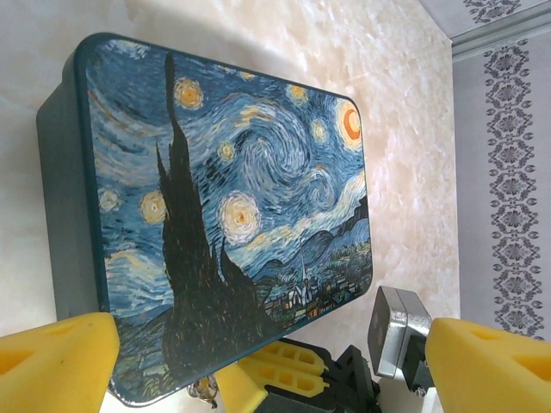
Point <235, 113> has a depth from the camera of 6.0in.
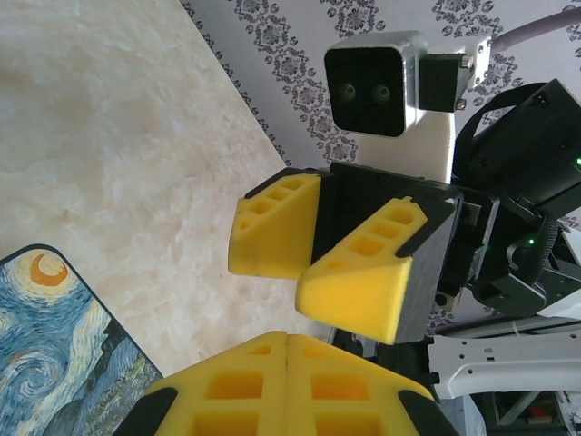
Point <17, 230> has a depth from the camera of 10.5in.
